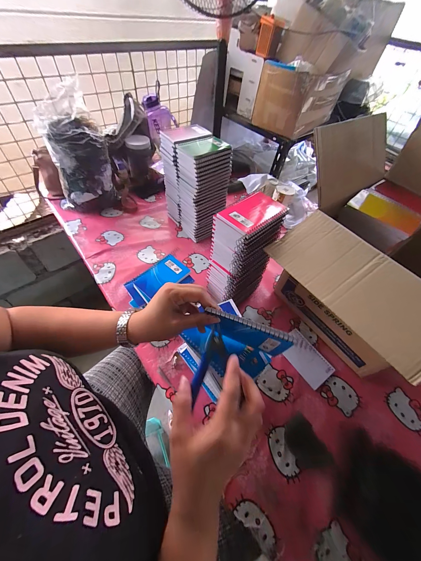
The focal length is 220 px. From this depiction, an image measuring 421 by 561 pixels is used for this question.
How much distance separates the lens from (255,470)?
1.383 ft

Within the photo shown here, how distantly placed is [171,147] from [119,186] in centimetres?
39.4

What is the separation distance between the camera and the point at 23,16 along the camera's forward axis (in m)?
1.41

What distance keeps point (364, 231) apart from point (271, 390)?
16.07 inches

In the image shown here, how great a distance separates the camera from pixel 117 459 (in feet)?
0.79

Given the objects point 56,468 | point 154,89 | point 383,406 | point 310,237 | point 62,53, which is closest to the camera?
point 56,468

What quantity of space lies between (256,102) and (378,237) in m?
0.87

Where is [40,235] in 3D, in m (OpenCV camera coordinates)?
(-0.765, -0.201, 1.001)

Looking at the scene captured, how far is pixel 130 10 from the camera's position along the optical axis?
1643 millimetres

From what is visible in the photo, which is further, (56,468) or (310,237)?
(310,237)

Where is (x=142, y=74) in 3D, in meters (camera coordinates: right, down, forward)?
(-0.276, -0.846, 0.911)

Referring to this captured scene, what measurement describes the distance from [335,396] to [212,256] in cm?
42.5

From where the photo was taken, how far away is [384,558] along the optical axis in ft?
1.18

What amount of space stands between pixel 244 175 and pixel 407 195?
636 millimetres

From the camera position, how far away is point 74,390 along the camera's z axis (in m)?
0.27

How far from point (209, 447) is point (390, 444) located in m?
0.45

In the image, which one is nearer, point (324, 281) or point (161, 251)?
point (324, 281)

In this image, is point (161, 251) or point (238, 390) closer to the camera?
point (238, 390)

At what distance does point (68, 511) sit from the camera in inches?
7.01

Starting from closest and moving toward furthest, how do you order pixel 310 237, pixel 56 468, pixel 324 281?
pixel 56 468 → pixel 324 281 → pixel 310 237

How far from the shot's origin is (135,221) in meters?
0.81

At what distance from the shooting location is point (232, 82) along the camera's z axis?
104.0cm

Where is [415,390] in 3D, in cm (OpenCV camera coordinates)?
(48.0, 25.9, 52.3)
